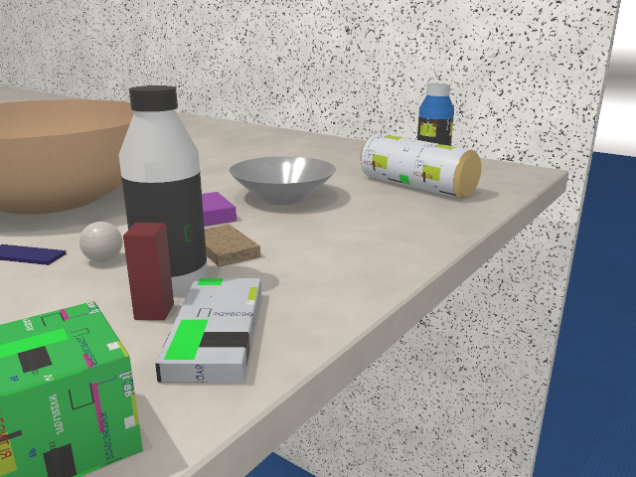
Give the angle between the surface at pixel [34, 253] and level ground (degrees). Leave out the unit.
0
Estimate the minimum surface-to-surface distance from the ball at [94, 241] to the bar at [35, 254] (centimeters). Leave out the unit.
2.4
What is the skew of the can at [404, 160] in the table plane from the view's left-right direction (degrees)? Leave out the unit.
44
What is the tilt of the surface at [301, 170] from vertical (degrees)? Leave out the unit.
45
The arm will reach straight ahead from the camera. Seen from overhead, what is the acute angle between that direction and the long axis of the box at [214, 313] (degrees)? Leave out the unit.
0
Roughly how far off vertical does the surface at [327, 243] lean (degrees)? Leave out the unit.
90
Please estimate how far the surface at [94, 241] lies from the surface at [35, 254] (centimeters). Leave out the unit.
6.4
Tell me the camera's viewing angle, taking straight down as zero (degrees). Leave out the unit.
68
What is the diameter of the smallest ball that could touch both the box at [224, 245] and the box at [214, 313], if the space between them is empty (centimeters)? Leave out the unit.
4.6
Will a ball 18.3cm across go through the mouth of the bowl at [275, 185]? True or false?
False.
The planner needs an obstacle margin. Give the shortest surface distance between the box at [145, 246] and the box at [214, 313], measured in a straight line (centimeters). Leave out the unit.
1.2
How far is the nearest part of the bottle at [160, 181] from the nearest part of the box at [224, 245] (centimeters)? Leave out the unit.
1.3
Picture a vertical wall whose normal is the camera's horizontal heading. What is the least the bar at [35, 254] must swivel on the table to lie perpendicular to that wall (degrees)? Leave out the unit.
78
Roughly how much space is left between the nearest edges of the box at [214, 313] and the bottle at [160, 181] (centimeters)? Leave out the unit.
0.5
